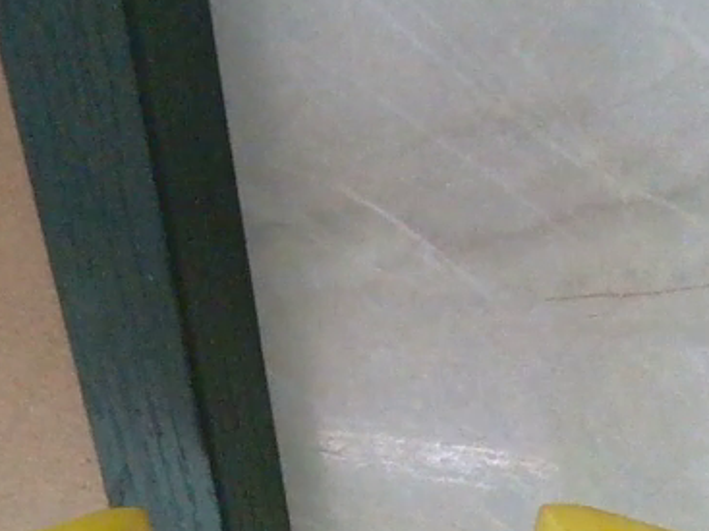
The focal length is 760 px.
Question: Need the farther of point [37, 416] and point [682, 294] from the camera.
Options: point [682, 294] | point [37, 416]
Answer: point [37, 416]

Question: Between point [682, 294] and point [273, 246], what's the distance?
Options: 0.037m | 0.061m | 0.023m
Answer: 0.061m

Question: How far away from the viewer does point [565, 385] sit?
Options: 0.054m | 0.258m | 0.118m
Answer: 0.118m

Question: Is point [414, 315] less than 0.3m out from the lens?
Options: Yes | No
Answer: Yes

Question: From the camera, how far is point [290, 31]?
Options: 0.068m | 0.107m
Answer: 0.107m

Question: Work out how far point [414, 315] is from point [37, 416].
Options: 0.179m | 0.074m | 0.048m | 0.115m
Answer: 0.074m

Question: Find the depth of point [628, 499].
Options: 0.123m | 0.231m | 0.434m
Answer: 0.123m

